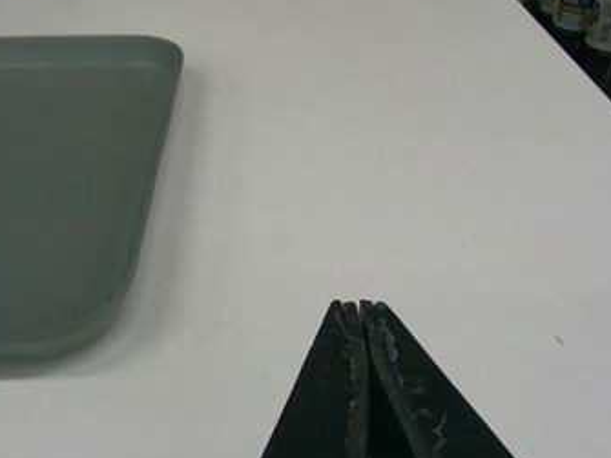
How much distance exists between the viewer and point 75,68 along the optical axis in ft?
1.414

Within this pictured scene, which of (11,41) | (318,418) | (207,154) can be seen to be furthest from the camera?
(11,41)

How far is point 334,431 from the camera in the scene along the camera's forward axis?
0.076 m

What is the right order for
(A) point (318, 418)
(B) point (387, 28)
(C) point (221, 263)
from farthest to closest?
(B) point (387, 28)
(C) point (221, 263)
(A) point (318, 418)

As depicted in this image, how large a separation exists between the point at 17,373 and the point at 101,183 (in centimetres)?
11.2

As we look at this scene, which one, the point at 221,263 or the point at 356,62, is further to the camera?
the point at 356,62

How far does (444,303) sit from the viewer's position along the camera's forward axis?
28.0 centimetres

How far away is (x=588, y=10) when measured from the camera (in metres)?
1.009

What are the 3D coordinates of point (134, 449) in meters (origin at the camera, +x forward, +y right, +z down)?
(0.227, -0.052, 0.067)

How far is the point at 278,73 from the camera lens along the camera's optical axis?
0.440 metres

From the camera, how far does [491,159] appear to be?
1.191ft

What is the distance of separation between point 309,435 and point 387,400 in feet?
0.037

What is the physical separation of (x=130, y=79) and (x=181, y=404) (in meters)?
0.239

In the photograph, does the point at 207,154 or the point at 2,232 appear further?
the point at 207,154

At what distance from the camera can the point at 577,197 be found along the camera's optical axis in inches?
13.22

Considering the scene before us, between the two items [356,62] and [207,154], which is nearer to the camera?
[207,154]

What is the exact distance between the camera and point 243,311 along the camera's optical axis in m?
0.275

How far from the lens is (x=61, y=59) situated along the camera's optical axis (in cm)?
43.3

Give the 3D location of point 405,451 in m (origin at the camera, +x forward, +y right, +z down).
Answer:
(0.077, 0.010, 0.023)

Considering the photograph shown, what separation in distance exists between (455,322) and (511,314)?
2.2cm

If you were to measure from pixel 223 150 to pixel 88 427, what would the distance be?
0.559ft

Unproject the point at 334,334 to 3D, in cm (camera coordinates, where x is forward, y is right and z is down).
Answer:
(9.1, 0.3, 1.3)

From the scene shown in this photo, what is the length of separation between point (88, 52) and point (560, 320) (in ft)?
1.016
